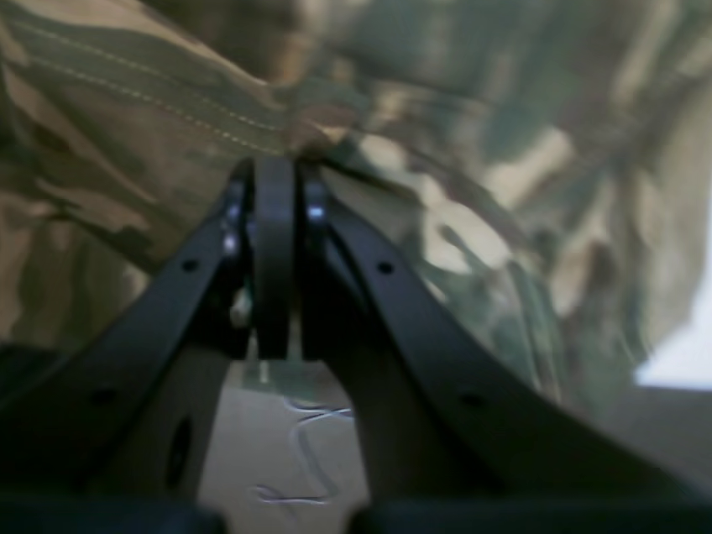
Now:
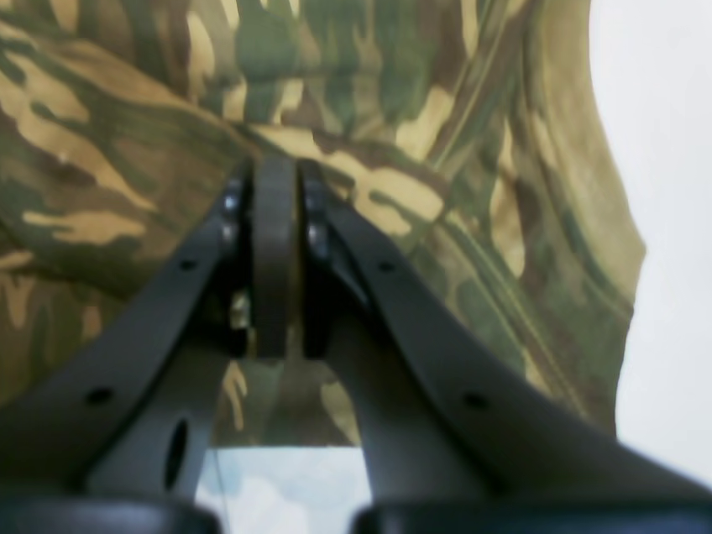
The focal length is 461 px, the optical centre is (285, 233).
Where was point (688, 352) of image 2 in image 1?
out of view
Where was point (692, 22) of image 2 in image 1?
out of view
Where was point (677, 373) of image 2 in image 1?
out of view
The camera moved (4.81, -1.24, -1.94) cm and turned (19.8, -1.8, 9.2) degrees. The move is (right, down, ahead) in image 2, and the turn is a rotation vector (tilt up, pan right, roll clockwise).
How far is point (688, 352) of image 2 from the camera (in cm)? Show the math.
Match in image 1: out of view, so can't triangulate
Depth by eye ≈ 16.9 cm
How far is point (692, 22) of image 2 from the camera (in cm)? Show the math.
Match in image 1: out of view, so can't triangulate
Depth by eye ≈ 16.2 cm
